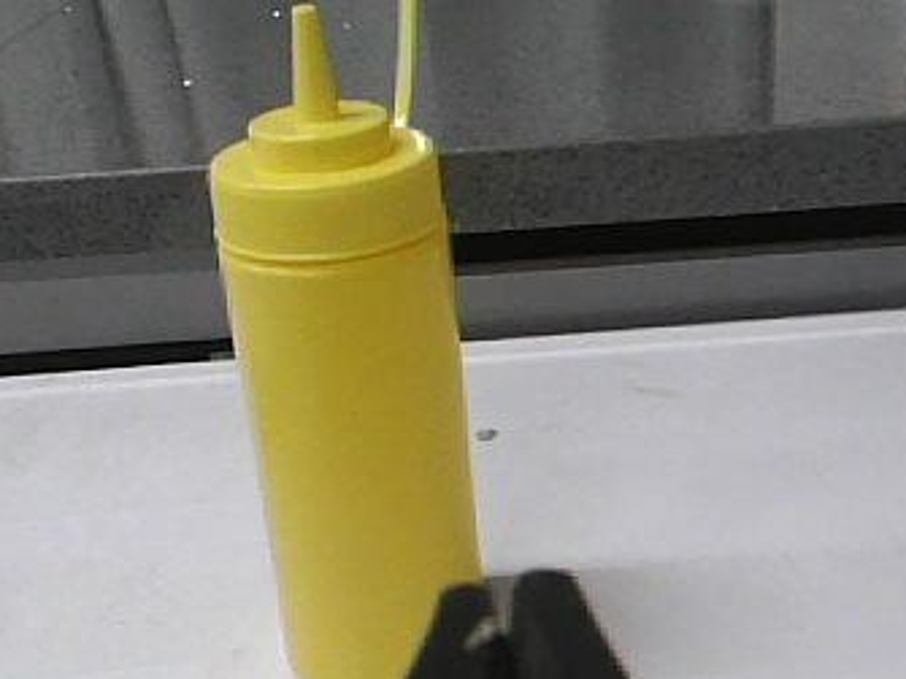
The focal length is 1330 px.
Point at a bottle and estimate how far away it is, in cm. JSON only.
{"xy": [331, 223], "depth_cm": 33.2}
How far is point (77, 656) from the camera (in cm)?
42.6
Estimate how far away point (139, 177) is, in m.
0.58
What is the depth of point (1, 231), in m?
0.60
